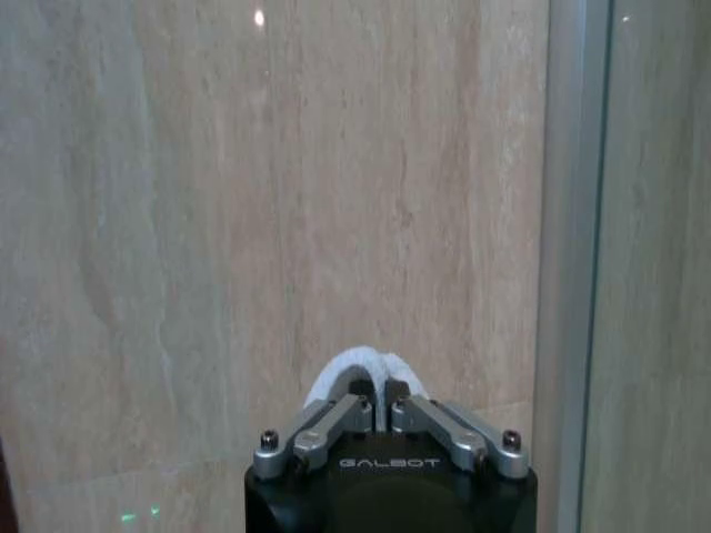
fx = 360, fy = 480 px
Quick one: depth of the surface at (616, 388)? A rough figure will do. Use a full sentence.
Seen from the camera, the surface at (616, 388) lies at a depth of 17in.
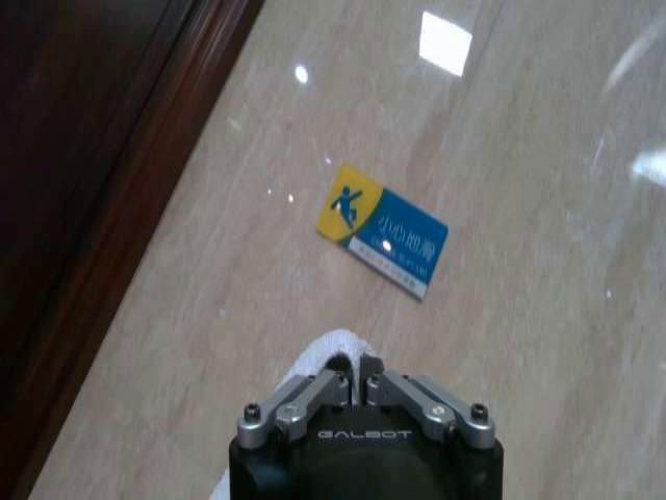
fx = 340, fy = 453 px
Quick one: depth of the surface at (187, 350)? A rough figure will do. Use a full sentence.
Seen from the camera, the surface at (187, 350) lies at a depth of 14in.
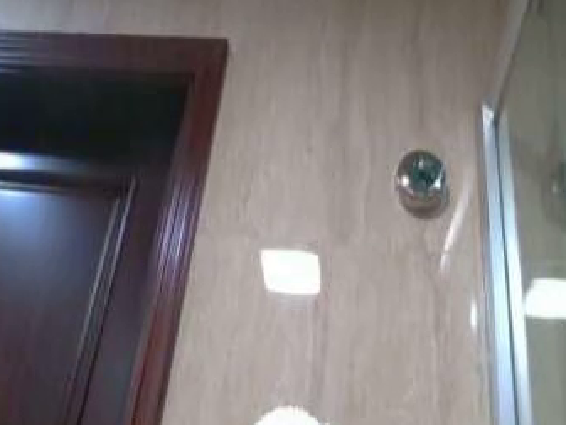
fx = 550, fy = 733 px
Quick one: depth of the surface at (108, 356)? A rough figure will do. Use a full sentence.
Seen from the camera, the surface at (108, 356) lies at a depth of 40in.
